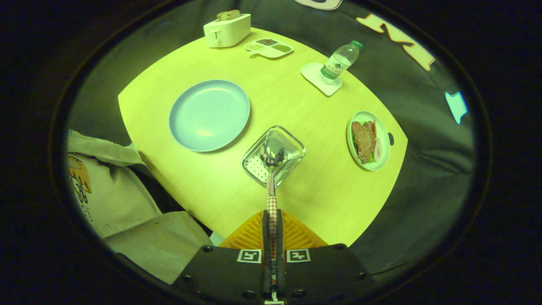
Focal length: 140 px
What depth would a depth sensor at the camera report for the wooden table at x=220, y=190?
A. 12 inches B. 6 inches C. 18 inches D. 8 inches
A.
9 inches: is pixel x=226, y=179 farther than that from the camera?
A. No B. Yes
B.
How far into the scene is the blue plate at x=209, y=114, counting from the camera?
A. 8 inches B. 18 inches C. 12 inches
C.
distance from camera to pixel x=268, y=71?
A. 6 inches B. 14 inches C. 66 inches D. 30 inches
B.
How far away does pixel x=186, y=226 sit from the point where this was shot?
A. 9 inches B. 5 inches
A.
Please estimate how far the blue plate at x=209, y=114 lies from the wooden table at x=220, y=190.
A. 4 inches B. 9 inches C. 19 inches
B.
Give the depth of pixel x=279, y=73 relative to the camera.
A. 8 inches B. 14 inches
B.
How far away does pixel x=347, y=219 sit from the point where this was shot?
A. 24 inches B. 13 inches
B.
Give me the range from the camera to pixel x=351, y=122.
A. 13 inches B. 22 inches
A.
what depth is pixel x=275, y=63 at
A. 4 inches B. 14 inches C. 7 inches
B.
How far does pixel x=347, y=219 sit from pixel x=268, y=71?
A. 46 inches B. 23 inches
B.
